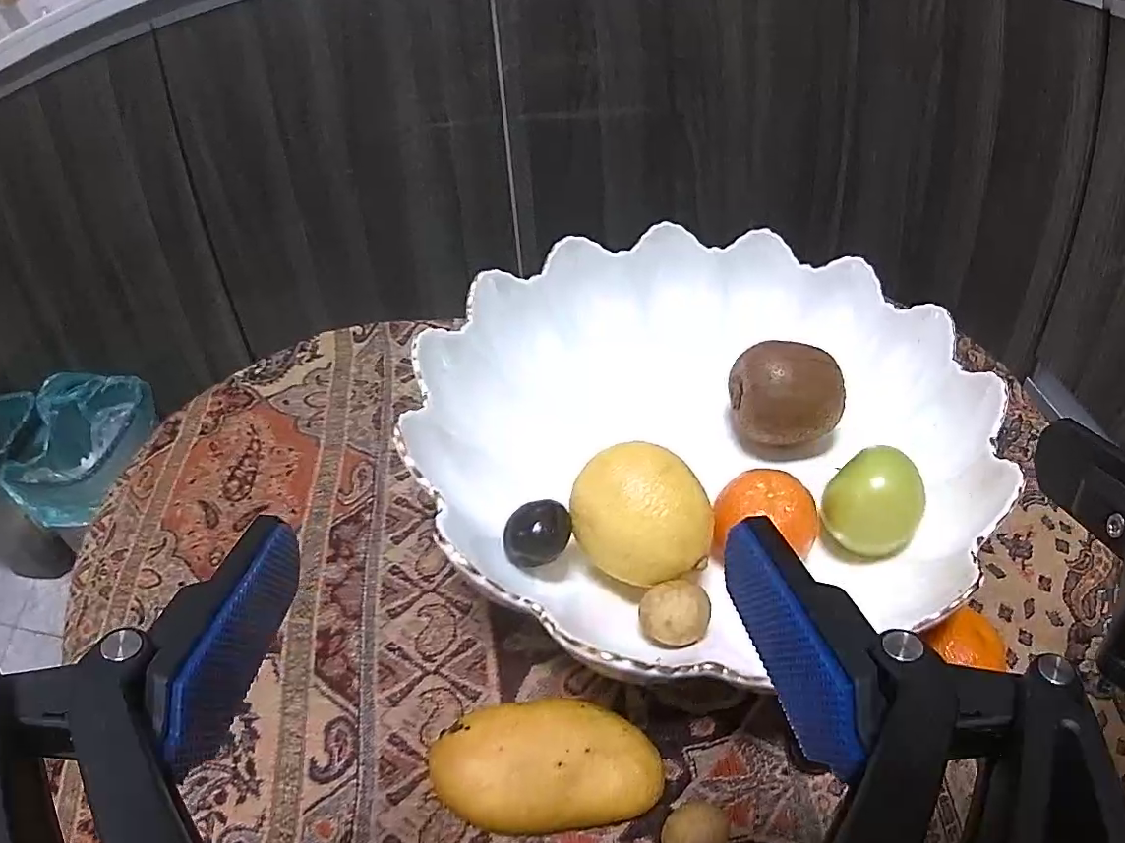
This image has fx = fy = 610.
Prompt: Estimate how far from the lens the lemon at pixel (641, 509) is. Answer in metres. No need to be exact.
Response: Depth: 0.21 m.

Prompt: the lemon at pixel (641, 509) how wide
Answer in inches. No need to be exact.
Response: Somewhere near 2 in.

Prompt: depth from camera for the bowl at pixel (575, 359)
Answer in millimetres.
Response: 351 mm.

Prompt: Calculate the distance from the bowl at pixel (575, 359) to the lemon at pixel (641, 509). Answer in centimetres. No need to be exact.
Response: roughly 15 cm

